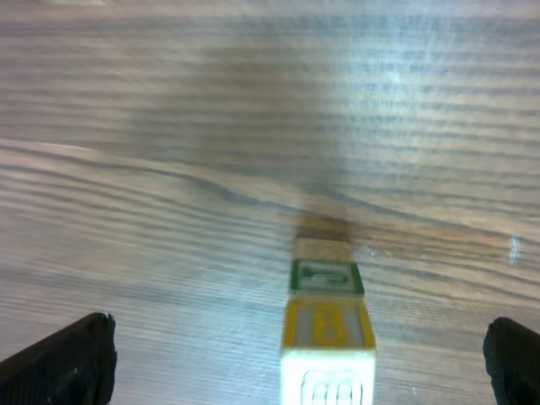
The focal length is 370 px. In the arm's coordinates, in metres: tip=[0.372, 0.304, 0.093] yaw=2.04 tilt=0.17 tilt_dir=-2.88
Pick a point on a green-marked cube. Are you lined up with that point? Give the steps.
Green-marked cube: pixel (322, 277)
Going straight down, the gripper lands at: (305, 216)
Offset right in the picture ≈ 0.007 m
Offset up in the picture ≈ -0.011 m
Picture right, in the arm's axes = (cos(yaw), sin(yaw)) = (cos(2.04), sin(2.04)) = (-0.452, 0.892)
Picture up, in the arm's axes = (-sin(yaw), cos(yaw)) = (-0.892, -0.452)
Move = offset right · picture right + offset up · picture up = 0.007 · (-0.452, 0.892) + (-0.011) · (-0.892, -0.452) = (0.007, 0.011) m
Goal = tip + move = (0.372, 0.304) + (0.007, 0.011) = (0.379, 0.315) m
Length of the move = √(0.007² + 0.011²) = 0.013 m
Lined up (within 0.02 m)? 0.013 < 0.02, so yes
